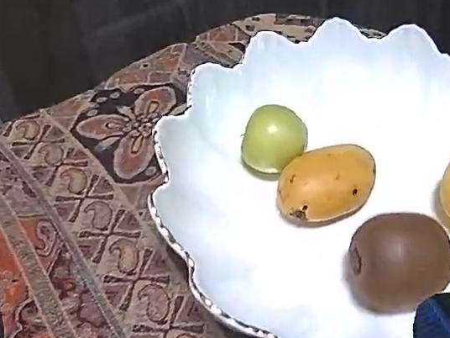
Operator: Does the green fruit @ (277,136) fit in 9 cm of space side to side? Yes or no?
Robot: Yes
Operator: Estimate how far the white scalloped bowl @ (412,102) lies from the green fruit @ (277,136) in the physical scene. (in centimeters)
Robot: 12.1 cm
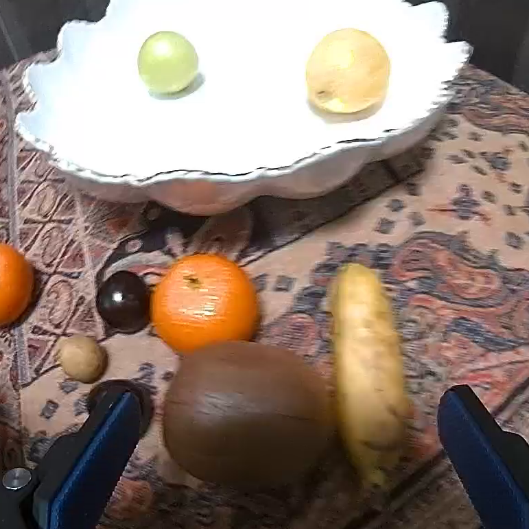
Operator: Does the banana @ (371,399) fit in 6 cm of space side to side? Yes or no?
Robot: Yes
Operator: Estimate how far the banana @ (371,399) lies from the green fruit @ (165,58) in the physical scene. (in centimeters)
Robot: 24.9 cm
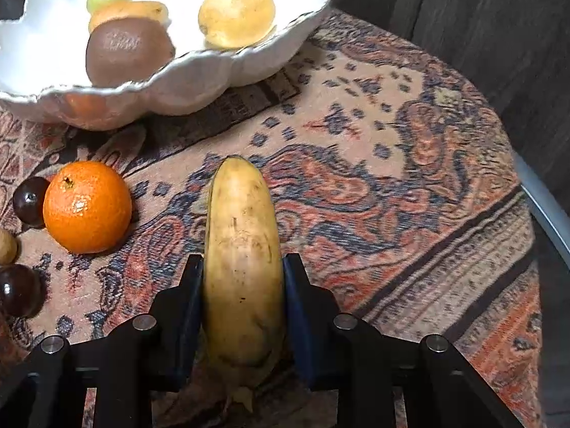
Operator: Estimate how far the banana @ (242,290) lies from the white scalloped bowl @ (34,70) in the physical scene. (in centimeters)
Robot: 24.5 cm
